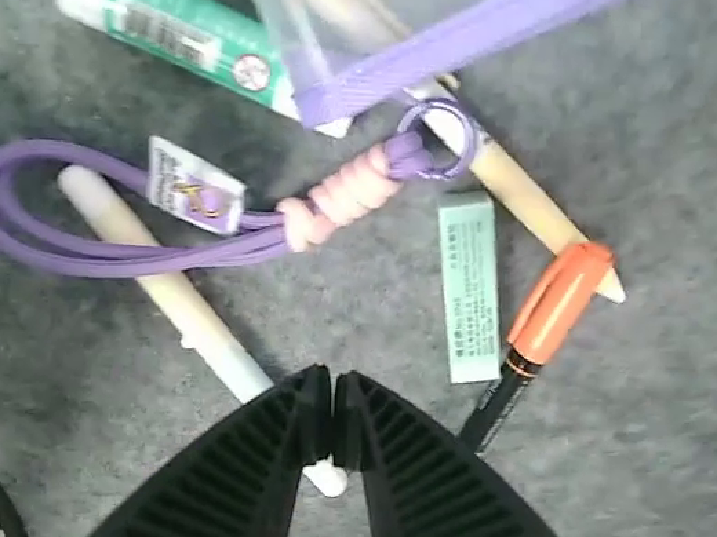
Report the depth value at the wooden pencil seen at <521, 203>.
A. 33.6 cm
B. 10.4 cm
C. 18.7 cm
C
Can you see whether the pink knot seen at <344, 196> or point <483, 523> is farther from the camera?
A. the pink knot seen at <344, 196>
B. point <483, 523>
A
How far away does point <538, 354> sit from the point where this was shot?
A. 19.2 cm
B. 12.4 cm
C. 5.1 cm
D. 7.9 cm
A
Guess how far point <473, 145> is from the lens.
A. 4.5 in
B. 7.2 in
B
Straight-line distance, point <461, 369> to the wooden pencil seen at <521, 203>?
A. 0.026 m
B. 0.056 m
B
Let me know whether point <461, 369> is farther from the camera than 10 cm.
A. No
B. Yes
B
